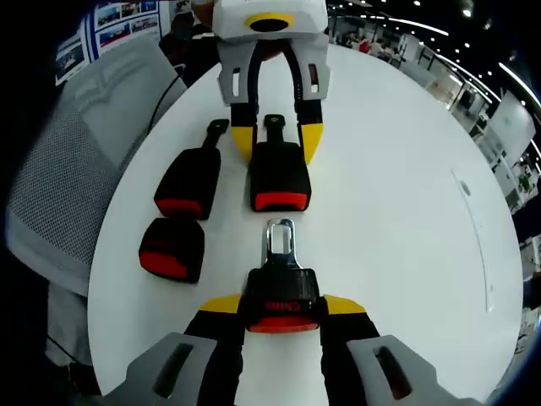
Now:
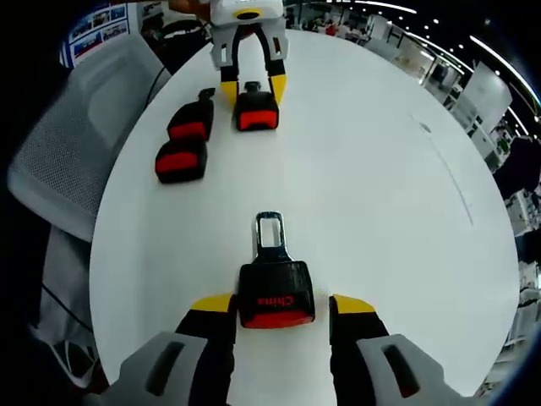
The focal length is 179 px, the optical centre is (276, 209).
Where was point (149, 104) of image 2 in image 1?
[153, 127]
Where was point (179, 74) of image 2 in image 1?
[195, 87]
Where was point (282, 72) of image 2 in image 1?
[318, 119]
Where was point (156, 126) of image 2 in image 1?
[153, 168]
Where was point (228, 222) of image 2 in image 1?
hidden
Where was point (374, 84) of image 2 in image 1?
[416, 124]
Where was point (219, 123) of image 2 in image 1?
[227, 183]
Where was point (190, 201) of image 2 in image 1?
[184, 303]
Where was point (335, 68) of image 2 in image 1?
[376, 100]
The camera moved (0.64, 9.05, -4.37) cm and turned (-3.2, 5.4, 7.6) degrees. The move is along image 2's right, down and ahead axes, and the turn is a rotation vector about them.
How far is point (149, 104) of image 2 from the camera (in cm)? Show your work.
Same point in image 1: (153, 127)
Lens distortion: too large to triangulate
Depth ≈ 24.7 cm
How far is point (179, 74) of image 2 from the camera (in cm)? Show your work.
Same point in image 1: (195, 87)
Lens distortion: too large to triangulate
Depth ≈ 31.6 cm
